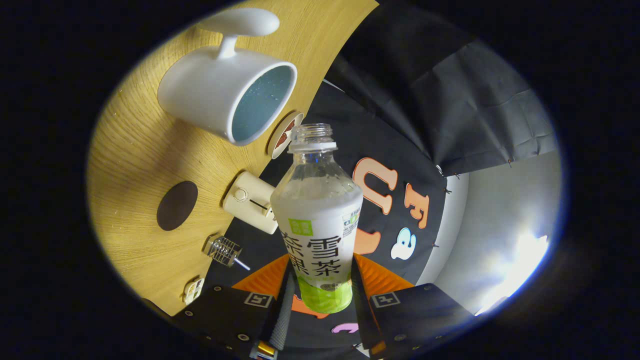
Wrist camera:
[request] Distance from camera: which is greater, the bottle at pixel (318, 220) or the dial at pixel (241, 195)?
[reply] The dial, I'd say.
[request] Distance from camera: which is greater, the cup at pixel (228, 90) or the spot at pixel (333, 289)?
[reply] The spot at pixel (333, 289), I'd say.
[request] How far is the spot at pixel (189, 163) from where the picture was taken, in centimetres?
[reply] It's roughly 16.9 centimetres from the lens.
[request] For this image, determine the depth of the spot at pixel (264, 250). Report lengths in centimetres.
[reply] Approximately 55.9 centimetres.
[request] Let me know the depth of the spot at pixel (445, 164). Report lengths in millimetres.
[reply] 1250 millimetres.
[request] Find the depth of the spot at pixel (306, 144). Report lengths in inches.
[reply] 3.4 inches from the camera.
